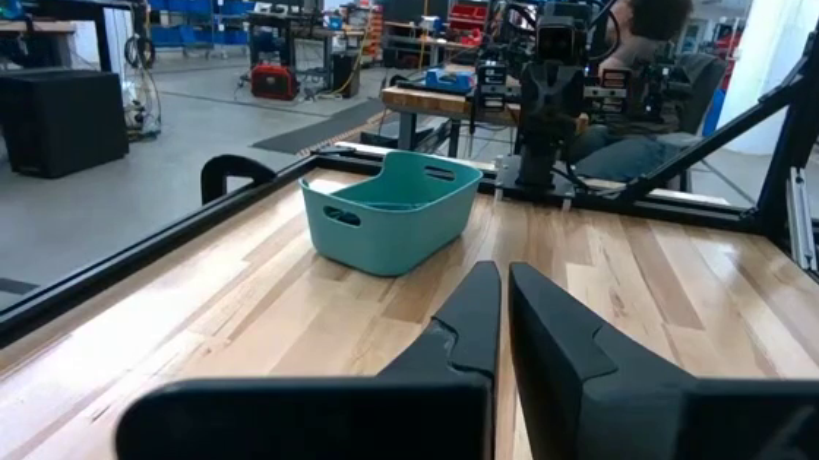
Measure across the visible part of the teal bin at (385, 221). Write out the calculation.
True size: about 19.8 cm
Opposite edges: (312, 239), (478, 187)
Size in the image = sqrt((478 - 312)^2 + (239 - 187)^2) = 174 px
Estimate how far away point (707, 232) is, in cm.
69.1
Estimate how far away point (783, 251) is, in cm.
65.5
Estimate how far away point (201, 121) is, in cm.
406.7
